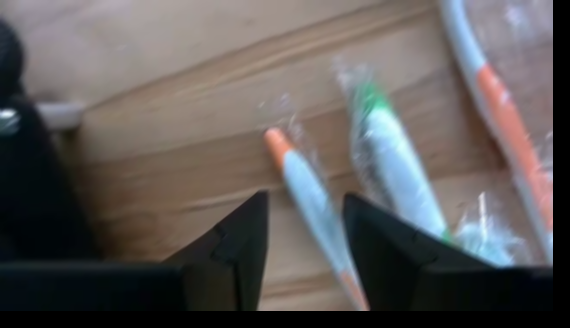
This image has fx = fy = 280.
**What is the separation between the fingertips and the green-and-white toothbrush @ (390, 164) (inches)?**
approximately 1.4 in

